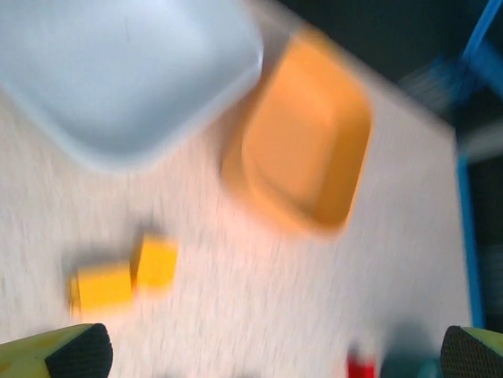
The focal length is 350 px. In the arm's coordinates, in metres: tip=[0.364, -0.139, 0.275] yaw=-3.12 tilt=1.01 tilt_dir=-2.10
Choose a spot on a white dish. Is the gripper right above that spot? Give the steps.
White dish: at (118, 72)
Where the gripper would land: (77, 336)
Offset right in the picture: about -0.009 m (measured in the arm's xy plane; from this camera angle, the point appears right of the landing spot)
Offset up in the picture: about 0.245 m
Picture right, in the arm's axes = (cos(yaw), sin(yaw)) = (cos(-3.12), sin(-3.12)) = (-1.000, -0.022)
Picture up, in the arm's axes = (-sin(yaw), cos(yaw)) = (0.022, -1.000)
Move = offset right * picture right + offset up * picture up = -0.009 * (-1.000, -0.022) + 0.245 * (0.022, -1.000) = (0.014, -0.245) m
Goal = tip + move = (0.364, -0.139) + (0.014, -0.245) = (0.378, -0.384) m
Distance to move = sqrt(0.014^2 + (-0.245)^2) = 0.245 m
Lined up (within 0.02 m)? 0.245 >= 0.02, so no
